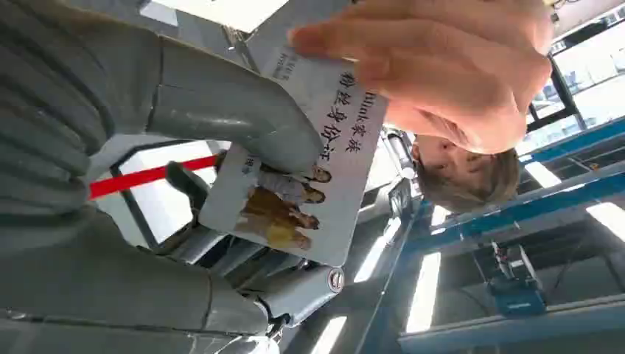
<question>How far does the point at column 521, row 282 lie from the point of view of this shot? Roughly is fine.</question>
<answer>about 208 cm</answer>
